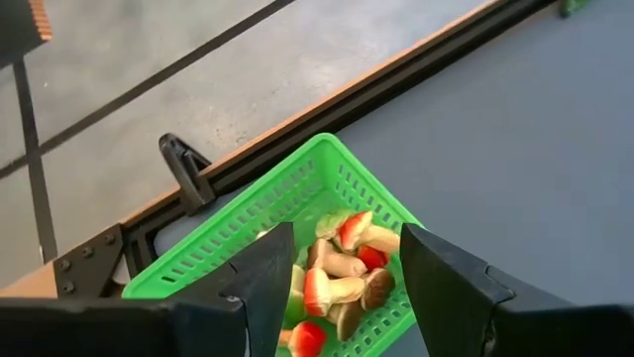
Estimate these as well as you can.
Q1. How far from the camera would you say point (x=488, y=164) is?
A1. 23.5 cm.

Q2. Report the depth value at point (x=161, y=145).
A2. 25.2 cm.

Q3. Where along the depth axis is point (x=36, y=276), counting from the camera?
A3. 26.8 cm.

Q4. Which is farther out, point (x=613, y=243) or point (x=17, y=159)?
A4. Point (x=17, y=159).

